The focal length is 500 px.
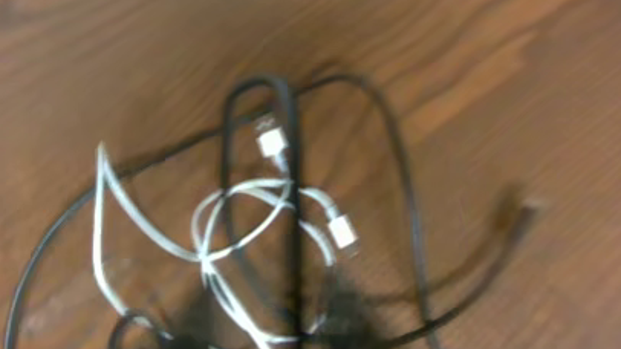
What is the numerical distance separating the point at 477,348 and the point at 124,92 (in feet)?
0.909

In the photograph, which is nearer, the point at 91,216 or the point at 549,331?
the point at 549,331

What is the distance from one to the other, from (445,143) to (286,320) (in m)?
0.147

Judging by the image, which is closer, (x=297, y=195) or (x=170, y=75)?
(x=297, y=195)

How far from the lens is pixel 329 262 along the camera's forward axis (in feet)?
1.004

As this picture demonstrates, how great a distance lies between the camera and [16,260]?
314 millimetres

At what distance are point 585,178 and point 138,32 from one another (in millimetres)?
313

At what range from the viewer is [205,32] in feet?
1.151

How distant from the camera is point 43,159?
1.086ft

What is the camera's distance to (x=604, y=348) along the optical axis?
28.9cm

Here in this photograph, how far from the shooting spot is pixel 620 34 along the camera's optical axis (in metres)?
0.336

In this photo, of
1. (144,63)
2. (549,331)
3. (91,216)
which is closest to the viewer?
(549,331)

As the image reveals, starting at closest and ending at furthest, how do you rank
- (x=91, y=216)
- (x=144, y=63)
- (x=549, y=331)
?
(x=549, y=331) < (x=91, y=216) < (x=144, y=63)

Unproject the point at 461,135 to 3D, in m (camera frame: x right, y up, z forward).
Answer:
(0.094, 0.025, 0.323)

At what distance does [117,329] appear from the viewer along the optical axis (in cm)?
30.0

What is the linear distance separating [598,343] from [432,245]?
98 mm

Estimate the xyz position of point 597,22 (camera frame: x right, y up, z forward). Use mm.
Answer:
(187, 101, 339)

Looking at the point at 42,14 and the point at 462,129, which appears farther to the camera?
the point at 42,14

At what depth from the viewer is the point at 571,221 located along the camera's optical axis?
1.008 feet

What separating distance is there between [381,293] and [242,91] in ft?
0.519

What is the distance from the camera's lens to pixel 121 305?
30.4 centimetres

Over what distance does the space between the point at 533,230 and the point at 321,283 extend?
0.417ft

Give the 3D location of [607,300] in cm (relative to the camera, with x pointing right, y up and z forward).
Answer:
(16.2, -6.9, 29.5)
